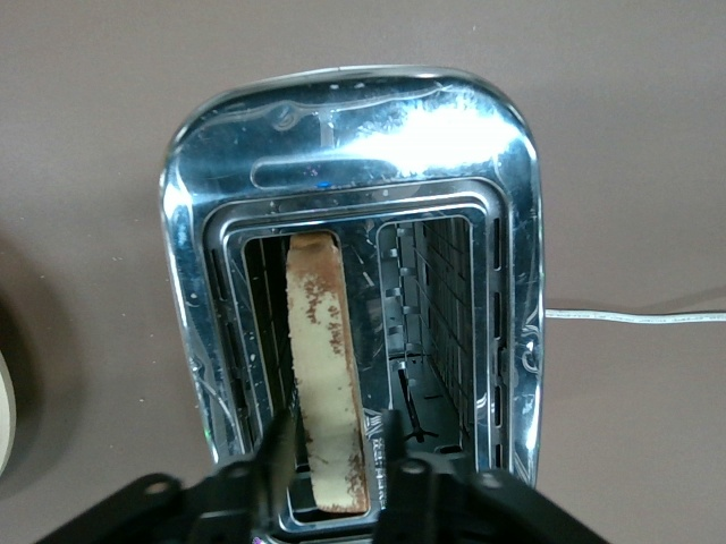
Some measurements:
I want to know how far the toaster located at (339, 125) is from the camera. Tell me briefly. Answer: Roughly 15.8 centimetres.
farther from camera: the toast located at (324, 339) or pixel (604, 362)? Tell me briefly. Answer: I think pixel (604, 362).
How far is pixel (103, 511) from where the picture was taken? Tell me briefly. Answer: The camera is 10.0 centimetres from pixel (103, 511).
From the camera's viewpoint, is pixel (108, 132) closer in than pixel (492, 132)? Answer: no
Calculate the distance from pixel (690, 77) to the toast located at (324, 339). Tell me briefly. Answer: roughly 36.8 centimetres
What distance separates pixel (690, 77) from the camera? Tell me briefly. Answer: 33.5 centimetres from the camera.
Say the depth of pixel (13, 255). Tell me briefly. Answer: Looks like 34.0 centimetres.
